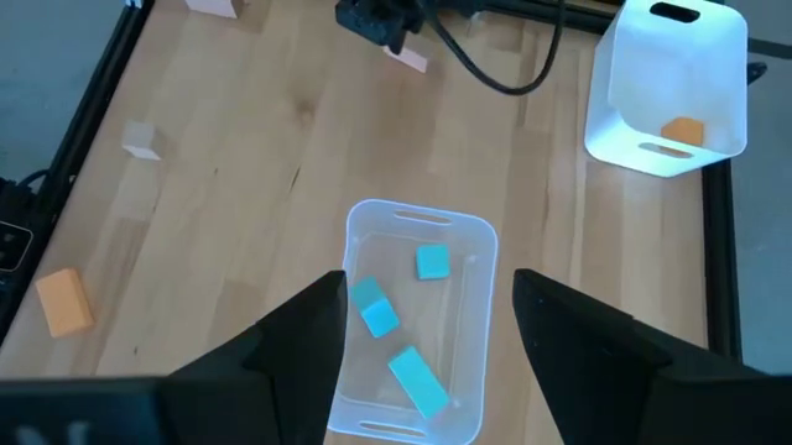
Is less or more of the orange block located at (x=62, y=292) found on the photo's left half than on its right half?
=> More
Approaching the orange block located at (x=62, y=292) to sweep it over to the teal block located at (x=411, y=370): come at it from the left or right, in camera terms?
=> Left
